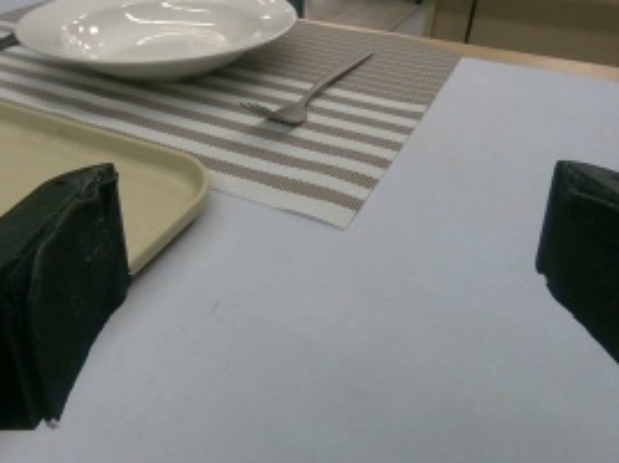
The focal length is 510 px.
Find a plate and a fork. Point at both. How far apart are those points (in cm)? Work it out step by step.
Plate: at (166, 31), depth ≈ 45.2 cm
Fork: at (292, 115), depth ≈ 33.3 cm
Offset across the image ≈ 14.8 cm
Depth offset = 45.2 − 33.3 = 11.9 cm
Total distance = √(offset across the image² + depth offset²) = √(14.8² + 11.9²) = 19.0 cm
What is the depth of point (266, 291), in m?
0.208
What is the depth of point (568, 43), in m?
1.411
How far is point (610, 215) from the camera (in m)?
0.080
